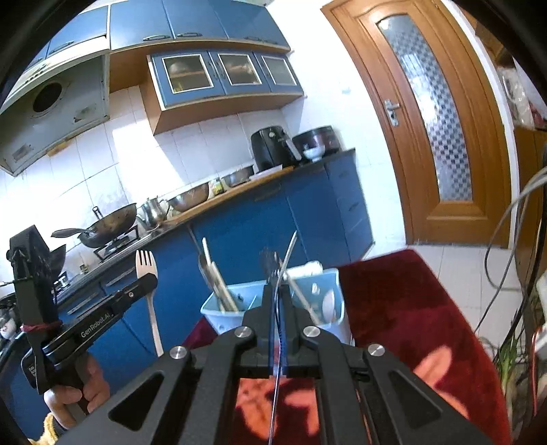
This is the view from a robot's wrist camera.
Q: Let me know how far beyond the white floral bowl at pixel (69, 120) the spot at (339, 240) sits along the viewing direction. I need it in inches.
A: Not in view.
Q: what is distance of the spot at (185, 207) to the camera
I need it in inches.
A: 32.9
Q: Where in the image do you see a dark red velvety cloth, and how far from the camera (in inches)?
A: (410, 308), 11.4 inches
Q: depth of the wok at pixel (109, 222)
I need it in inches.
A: 24.1
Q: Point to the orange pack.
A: Not found.
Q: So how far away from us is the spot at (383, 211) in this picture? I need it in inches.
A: 56.6
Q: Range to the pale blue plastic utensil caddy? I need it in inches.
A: 10.0
